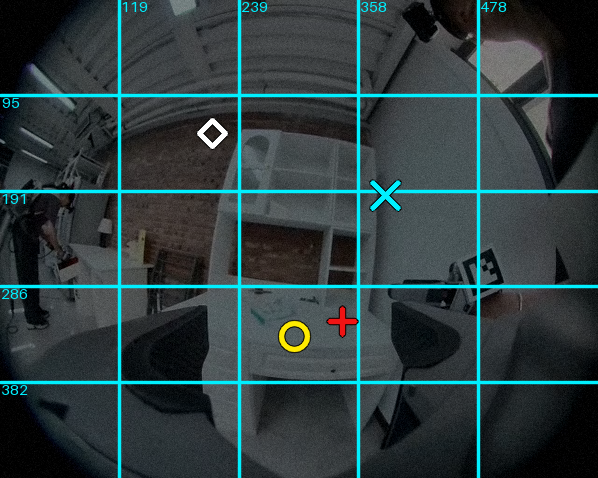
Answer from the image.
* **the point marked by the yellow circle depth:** 18.4 inches
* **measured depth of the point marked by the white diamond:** 46.4 inches
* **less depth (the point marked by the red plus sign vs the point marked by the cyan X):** the point marked by the red plus sign
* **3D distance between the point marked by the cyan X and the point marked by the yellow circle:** 46.3 inches
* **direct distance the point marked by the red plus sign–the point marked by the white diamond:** 80.4 inches
